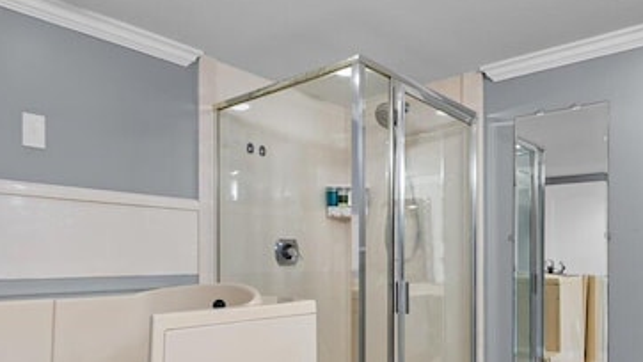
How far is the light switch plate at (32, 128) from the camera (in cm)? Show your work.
Edges: (34, 113), (33, 148)
Physical size ≈ 13.0 cm
Size in pixels = √((34 − 33)² + (148 − 113)²) = 35 px
Focal length ≈ 510 px
Depth = focal length × physical size / size in pixels = 510 × 13.0 / 35 = 189.4 cm
